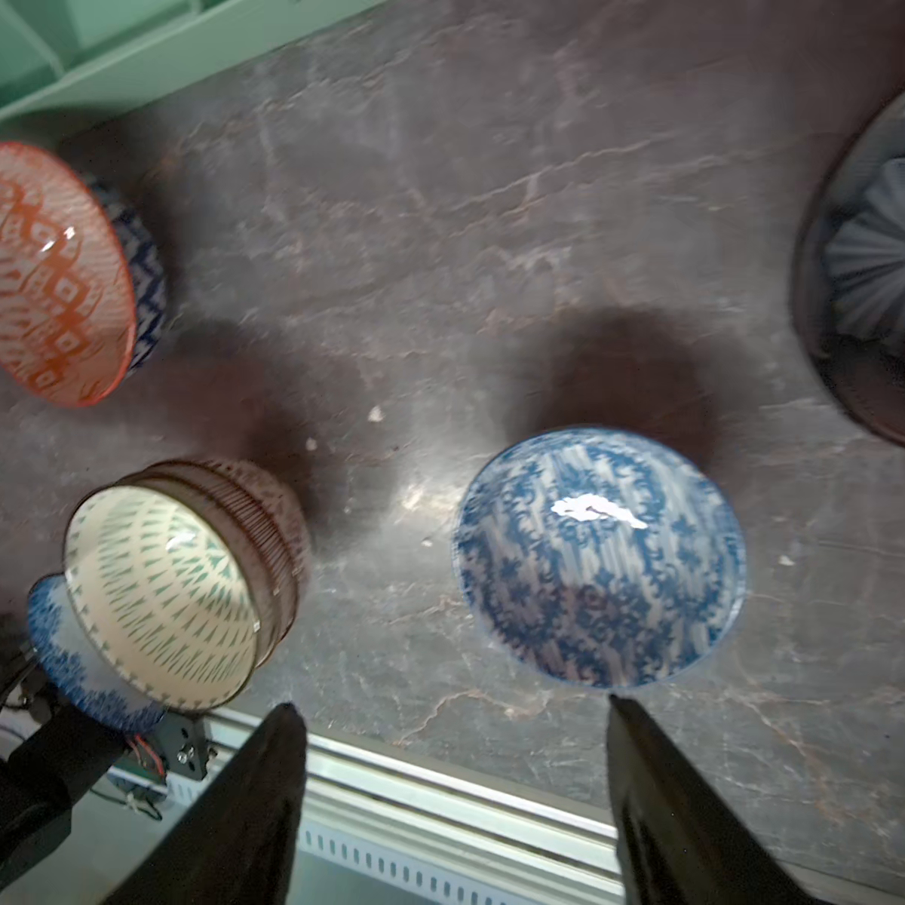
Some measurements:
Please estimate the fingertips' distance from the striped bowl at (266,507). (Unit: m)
0.182
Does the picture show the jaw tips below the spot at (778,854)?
no
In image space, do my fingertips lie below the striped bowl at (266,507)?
yes
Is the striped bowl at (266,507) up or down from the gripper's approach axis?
down
